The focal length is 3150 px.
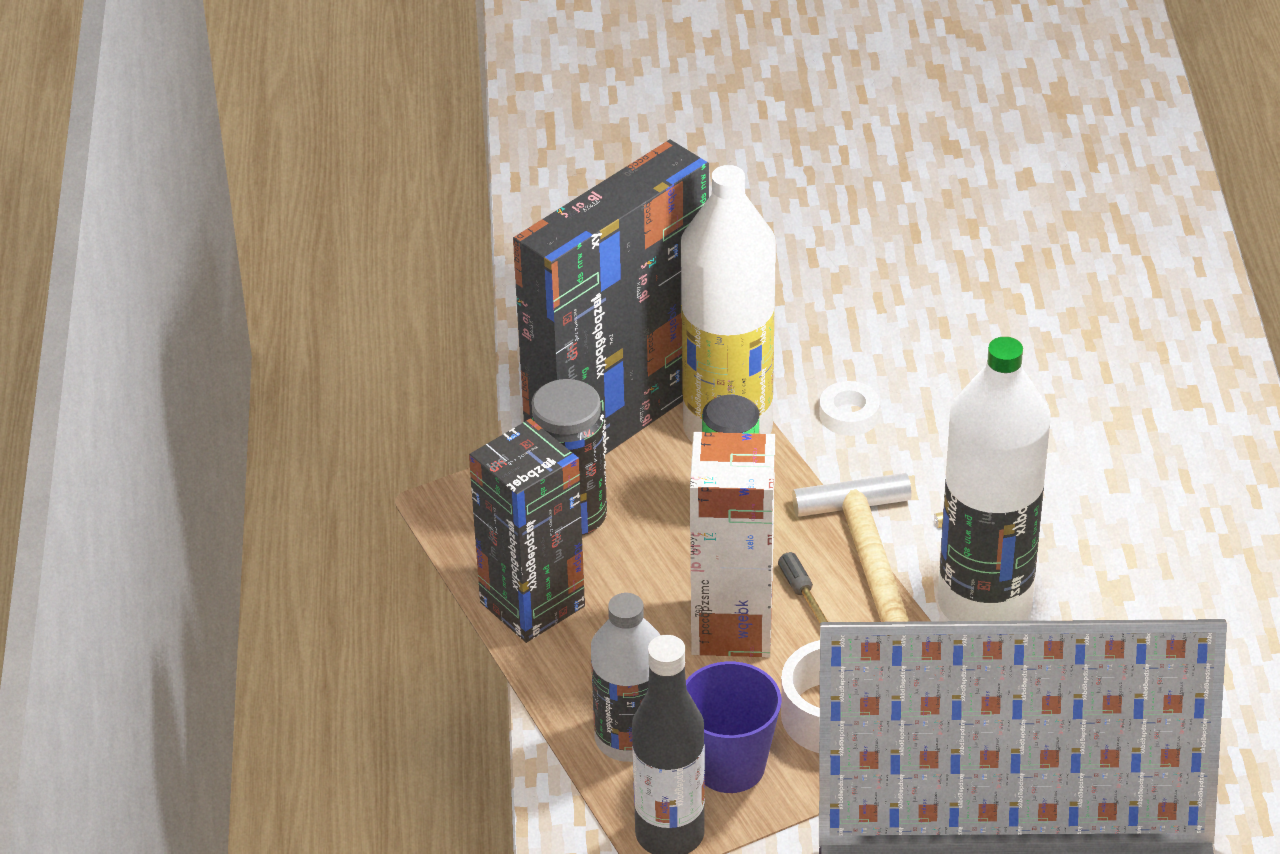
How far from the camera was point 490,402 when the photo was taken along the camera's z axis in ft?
13.27

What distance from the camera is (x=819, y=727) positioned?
2655mm

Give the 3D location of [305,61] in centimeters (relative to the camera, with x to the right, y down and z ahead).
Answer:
(-48.7, -53.2, 458.4)

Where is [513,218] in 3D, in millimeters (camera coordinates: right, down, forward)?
(-134, -221, 3330)

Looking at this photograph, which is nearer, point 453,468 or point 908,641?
point 908,641

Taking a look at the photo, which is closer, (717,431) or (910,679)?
(910,679)

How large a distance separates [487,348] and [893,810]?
61.47 inches

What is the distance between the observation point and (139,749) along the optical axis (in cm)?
282.4

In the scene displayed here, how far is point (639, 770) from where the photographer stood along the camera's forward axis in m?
2.63

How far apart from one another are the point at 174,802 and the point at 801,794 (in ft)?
2.20

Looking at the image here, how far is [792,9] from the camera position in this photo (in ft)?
11.79

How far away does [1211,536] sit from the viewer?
296.8 cm

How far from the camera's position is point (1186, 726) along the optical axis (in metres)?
2.64

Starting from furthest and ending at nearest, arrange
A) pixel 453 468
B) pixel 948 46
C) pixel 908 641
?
pixel 453 468, pixel 948 46, pixel 908 641

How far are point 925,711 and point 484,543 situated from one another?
1.486ft

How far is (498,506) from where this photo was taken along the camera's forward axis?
2.79 meters

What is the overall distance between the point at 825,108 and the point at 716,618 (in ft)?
2.72

